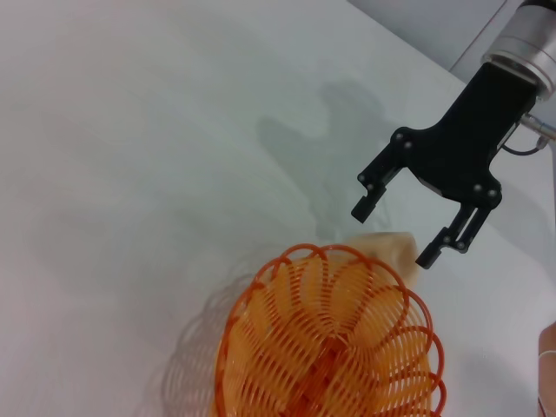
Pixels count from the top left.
pixel column 340, row 203 depth from viewpoint: 467 millimeters
Euclidean pixel column 454, row 286–pixel column 340, row 203: 123 millimeters
measured depth of pixel column 288, row 157: 475 millimeters
farther target (pixel column 121, row 367, pixel column 24, row 114): pixel column 24, row 114
pixel column 97, row 68 camera depth: 436 millimeters
